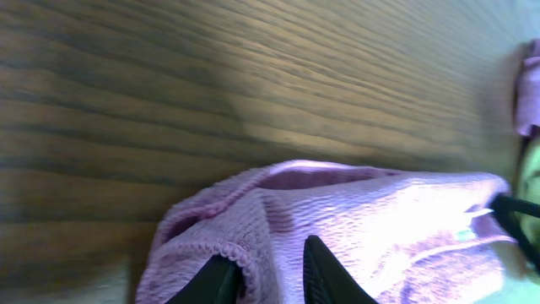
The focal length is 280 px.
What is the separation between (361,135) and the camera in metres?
0.19

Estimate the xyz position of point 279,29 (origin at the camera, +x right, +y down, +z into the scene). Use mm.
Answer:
(4, -67, 149)

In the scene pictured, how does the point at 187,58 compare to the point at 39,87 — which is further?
the point at 187,58

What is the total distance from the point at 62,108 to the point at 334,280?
102mm

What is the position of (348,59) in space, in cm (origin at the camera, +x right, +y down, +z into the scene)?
(5.1, -6.2, 18.2)

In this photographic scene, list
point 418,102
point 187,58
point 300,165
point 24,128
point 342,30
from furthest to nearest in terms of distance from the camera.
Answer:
1. point 418,102
2. point 342,30
3. point 300,165
4. point 187,58
5. point 24,128

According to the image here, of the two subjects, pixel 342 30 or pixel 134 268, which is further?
pixel 342 30

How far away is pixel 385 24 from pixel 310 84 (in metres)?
0.10

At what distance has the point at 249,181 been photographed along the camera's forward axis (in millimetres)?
126

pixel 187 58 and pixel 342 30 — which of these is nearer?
pixel 187 58

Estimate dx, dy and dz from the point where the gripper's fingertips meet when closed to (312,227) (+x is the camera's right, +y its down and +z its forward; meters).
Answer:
(0.020, 0.001, 0.033)

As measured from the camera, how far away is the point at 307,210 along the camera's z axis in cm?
12.8

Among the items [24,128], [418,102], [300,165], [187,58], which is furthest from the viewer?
[418,102]

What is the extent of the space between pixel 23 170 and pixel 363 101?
18.0 cm

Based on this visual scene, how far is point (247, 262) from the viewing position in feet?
0.26

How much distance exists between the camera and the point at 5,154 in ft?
0.28

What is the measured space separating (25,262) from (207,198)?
0.06 metres

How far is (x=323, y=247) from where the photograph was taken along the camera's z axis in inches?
3.22

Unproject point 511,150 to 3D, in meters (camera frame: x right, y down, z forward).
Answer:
(0.332, -0.002, 0.375)

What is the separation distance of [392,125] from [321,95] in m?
0.08

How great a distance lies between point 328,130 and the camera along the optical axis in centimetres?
16.8

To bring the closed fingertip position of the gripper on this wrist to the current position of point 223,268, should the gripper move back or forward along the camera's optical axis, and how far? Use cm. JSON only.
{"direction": "back", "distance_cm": 2.7}

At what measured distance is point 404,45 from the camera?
0.736ft

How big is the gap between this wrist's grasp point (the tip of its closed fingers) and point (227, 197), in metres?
0.03

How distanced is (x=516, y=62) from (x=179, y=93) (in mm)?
512

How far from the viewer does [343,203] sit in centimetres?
14.2

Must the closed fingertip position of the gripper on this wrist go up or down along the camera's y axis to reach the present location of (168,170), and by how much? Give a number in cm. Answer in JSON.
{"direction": "up", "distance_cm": 2.6}
